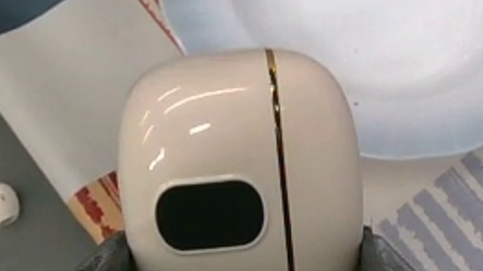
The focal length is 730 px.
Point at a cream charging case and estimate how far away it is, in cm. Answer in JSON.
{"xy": [238, 161], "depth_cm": 12.4}
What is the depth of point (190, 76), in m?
0.129
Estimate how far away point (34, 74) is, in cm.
34.6
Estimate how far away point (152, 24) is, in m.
0.359
